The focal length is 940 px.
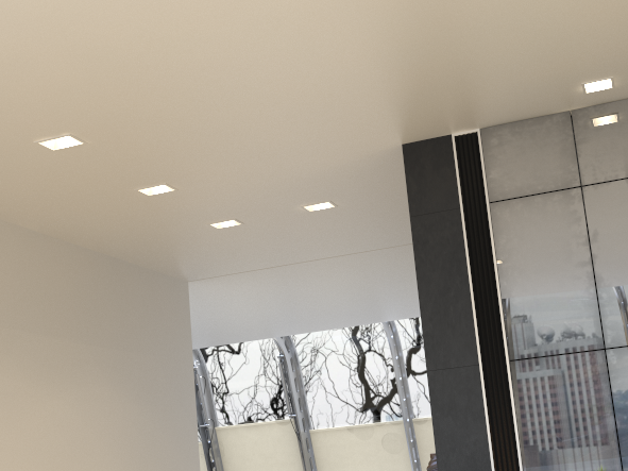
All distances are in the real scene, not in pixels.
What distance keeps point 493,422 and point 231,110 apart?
6.96 ft

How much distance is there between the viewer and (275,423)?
44.6 ft

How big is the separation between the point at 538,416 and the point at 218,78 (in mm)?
2362

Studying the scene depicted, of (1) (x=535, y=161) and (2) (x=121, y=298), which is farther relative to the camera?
(2) (x=121, y=298)

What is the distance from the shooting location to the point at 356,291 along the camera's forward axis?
9692 millimetres

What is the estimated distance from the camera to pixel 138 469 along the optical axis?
283 inches

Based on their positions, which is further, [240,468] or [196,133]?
[240,468]

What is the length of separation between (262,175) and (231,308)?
4416mm

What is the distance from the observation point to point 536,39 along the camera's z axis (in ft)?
14.0

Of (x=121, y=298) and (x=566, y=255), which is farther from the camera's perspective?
(x=121, y=298)

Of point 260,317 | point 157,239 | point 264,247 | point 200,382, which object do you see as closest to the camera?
point 157,239

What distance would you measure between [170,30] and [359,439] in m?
10.1

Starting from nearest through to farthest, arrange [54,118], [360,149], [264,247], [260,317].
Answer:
1. [54,118]
2. [360,149]
3. [264,247]
4. [260,317]

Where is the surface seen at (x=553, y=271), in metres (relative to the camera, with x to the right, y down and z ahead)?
(1.27, 0.19, 4.99)

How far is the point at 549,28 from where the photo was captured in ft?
13.6

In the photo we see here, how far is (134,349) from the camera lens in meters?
7.45

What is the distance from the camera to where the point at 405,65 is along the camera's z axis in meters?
4.40

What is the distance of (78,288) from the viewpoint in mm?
6869

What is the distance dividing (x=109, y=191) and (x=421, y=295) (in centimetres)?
203

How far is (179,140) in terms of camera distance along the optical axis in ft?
16.7

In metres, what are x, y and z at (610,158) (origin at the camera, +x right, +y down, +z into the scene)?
(1.57, -0.40, 5.01)

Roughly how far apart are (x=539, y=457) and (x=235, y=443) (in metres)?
9.52

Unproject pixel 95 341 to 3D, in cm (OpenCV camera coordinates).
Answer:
(-162, 79, 695)
